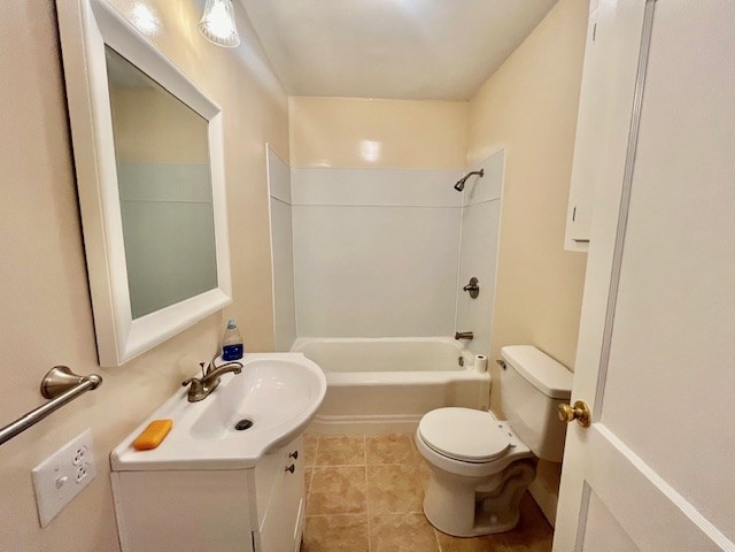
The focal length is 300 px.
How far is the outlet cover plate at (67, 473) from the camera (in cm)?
55.4
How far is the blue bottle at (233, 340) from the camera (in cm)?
118.8
